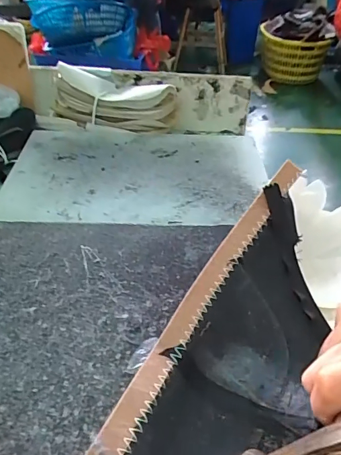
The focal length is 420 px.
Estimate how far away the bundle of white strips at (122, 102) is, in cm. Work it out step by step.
Opposite edges: (54, 89), (176, 108)
Actual size ≈ 16.6 cm
Apparent size = √((176 - 54)² + (108 - 89)²) = 123 px
Depth = focal length × actual size / apparent size = 420 × 16.6 / 123 = 56.7 cm
